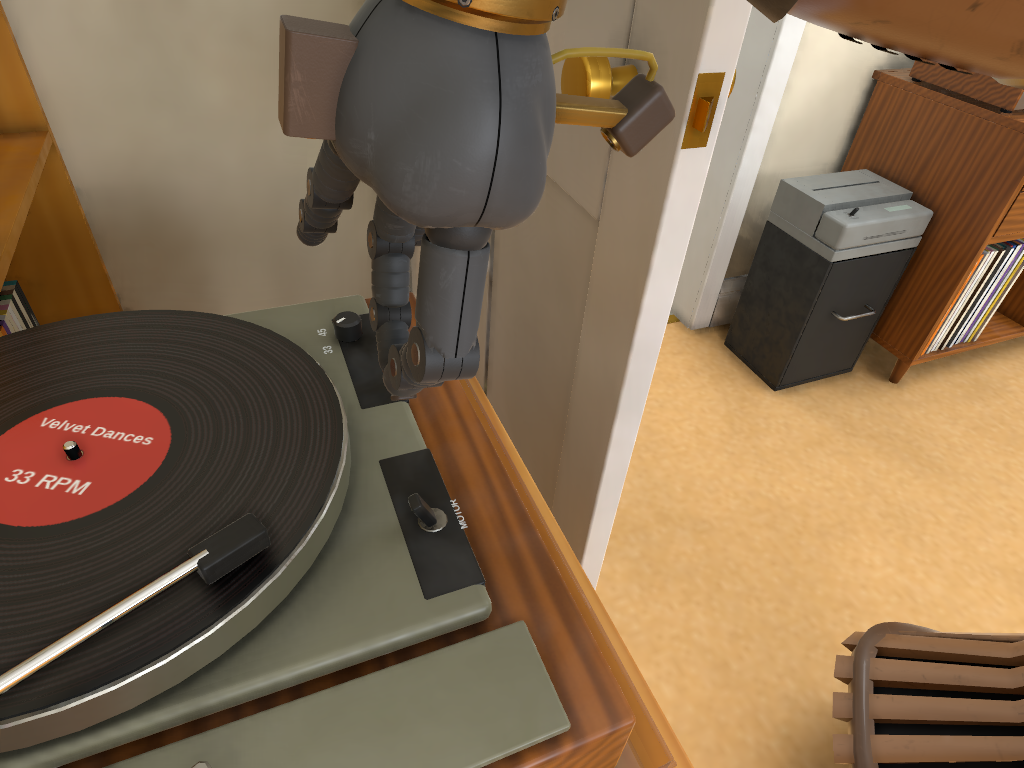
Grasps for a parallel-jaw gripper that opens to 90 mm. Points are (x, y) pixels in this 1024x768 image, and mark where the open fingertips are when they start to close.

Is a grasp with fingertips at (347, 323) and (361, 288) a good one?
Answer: No

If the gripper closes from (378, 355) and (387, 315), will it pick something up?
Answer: No

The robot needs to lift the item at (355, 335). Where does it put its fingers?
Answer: [[320, 336], [376, 330]]

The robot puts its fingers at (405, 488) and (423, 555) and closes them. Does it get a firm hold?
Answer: Yes

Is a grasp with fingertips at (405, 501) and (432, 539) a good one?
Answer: Yes

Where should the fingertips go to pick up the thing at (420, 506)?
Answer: [[420, 543], [427, 499]]

